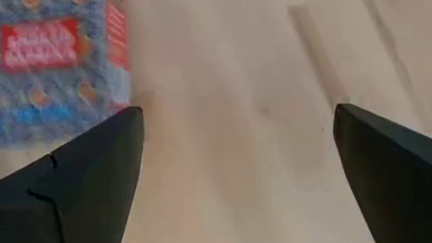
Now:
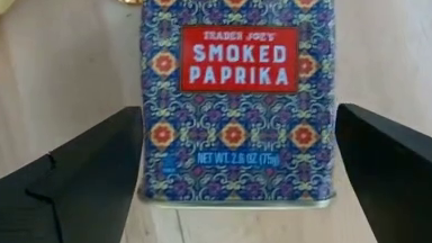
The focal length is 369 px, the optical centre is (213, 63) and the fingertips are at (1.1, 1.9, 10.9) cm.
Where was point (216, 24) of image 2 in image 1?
[21, 20]
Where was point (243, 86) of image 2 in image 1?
[42, 61]
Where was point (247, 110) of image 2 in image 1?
[46, 78]
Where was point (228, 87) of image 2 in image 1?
[32, 63]
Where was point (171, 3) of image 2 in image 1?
out of view
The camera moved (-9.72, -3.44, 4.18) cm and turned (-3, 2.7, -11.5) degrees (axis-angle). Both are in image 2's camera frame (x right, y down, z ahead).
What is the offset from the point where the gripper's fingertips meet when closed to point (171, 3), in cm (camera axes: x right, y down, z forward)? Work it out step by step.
Same point in image 1: out of view, so can't triangulate
Estimated depth ≈ 11.2 cm
Right of the camera = (x - centre x) · depth / focal length = (171 - 213) · 11.2 / 369 = -1.3 cm
Down from the camera = (y - centre y) · depth / focal length = (3 - 63) · 11.2 / 369 = -1.8 cm
Offset = (right, down, depth) - fingertips = (-1.3, -1.8, 11.2) - (1.1, 1.9, 10.9) = (-2.4, -3.7, 0.3) cm
Is that point where the fingertips would close? no
